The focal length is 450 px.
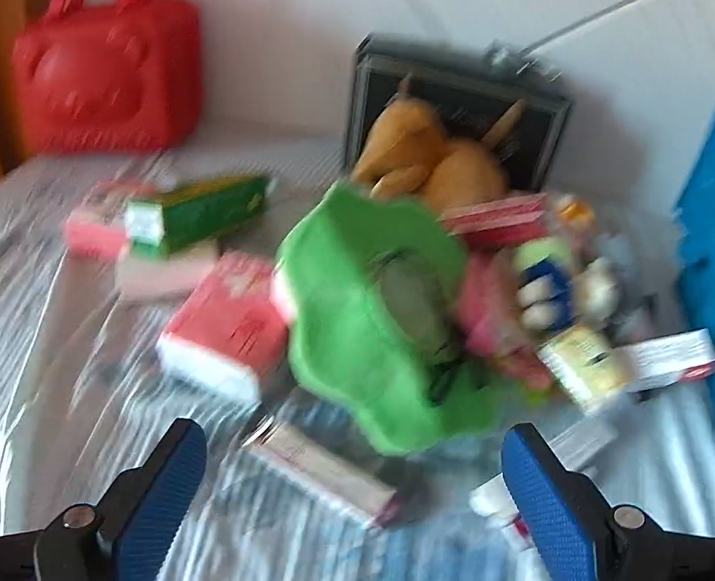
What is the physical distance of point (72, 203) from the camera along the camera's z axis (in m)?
0.499

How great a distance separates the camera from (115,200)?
425mm

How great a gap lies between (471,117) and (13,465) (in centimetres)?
59.7

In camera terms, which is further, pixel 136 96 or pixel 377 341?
pixel 136 96

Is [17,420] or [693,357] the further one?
[693,357]

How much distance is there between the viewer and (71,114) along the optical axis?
1.641ft

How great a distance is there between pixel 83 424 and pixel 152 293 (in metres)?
0.139

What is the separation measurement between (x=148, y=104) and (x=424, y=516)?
574mm

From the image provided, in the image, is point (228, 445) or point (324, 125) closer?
point (228, 445)

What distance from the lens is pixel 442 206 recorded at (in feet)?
1.547

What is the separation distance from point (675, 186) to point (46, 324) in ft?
3.068

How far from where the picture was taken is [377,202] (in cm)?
35.4

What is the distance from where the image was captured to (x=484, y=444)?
0.334 meters

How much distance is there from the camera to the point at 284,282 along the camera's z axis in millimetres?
310

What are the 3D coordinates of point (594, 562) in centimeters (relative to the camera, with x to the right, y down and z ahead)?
(4.3, 4.8, 6.0)

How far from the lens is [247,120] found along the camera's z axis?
0.685 meters

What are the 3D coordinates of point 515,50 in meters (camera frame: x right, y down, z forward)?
(0.228, -0.349, 0.551)

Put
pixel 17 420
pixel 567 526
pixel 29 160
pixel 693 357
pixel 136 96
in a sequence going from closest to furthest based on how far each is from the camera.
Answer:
pixel 567 526 < pixel 17 420 < pixel 693 357 < pixel 136 96 < pixel 29 160

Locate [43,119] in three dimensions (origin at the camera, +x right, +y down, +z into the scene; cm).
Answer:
(-46.3, -26.0, 50.7)

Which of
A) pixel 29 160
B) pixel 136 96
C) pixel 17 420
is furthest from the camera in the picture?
pixel 29 160

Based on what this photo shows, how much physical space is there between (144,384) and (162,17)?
1.482 ft

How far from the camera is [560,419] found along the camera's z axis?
1.170 feet

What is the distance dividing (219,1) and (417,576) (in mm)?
737
